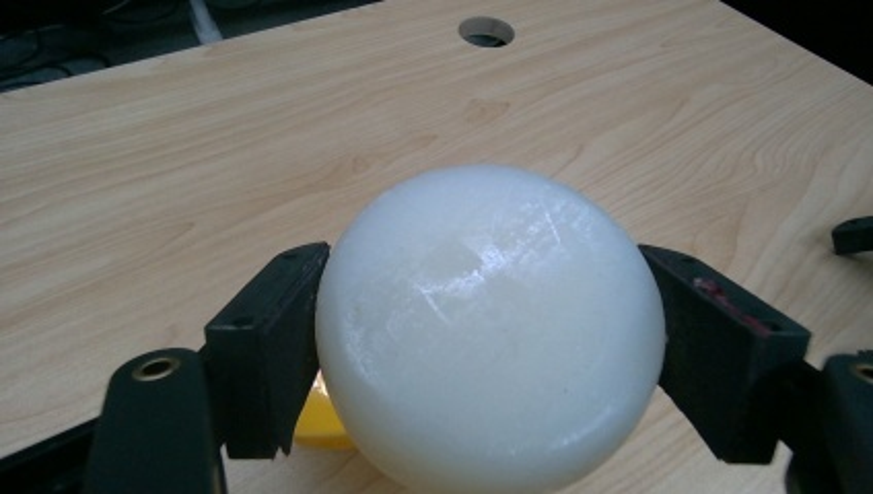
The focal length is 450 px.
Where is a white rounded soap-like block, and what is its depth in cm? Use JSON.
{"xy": [489, 315], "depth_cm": 7.5}
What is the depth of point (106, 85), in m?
0.321
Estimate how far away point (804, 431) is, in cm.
6.4
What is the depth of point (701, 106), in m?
0.352
